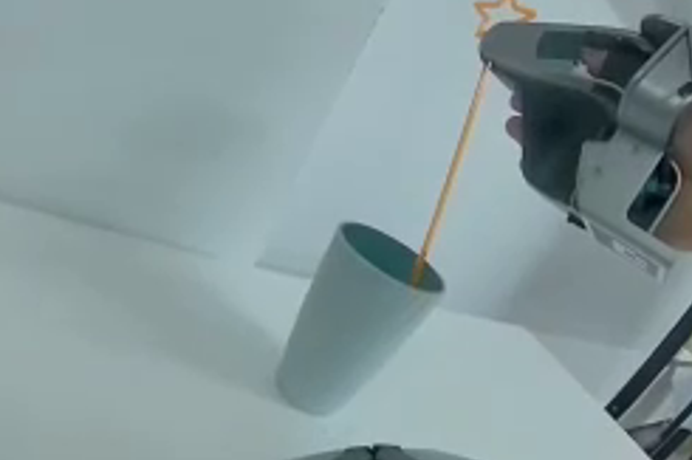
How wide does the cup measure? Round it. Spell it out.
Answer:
six centimetres
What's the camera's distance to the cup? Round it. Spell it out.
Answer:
twenty-four centimetres
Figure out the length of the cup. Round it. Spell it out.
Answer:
thirteen centimetres
